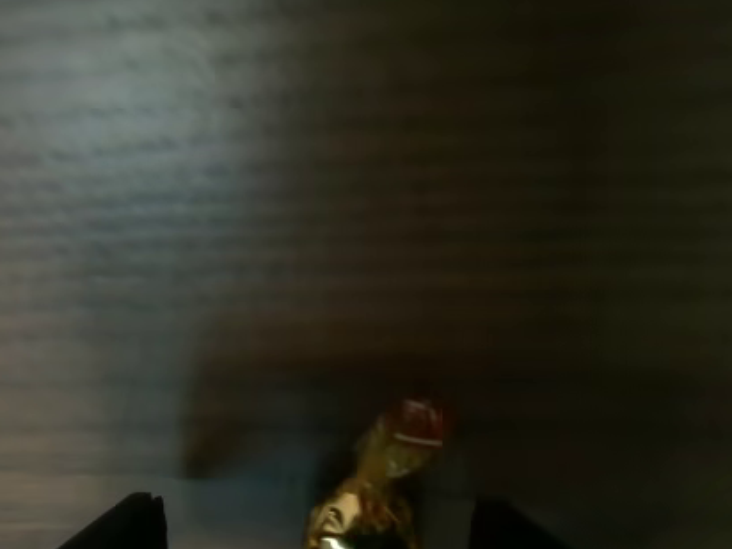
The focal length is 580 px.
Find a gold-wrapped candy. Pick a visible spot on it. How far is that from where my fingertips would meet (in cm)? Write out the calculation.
Where the fingertips would meet: pixel (327, 498), depth ≈ 9.9 cm
Gold-wrapped candy: pixel (361, 544), depth ≈ 9.3 cm
Forward = object depth - fingertip depth = 9.3 - 9.9 = -0.6 cm
Right of the fingertips ≈ 0.5 cm
Down from the fingertips ≈ 0.5 cm
Straight-line distance = √(forward² + right² + down²) = √((-0.6)² + 0.5² + 0.5²) = 0.9 cm
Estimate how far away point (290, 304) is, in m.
0.090
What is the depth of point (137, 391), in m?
0.096
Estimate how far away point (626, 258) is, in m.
0.085
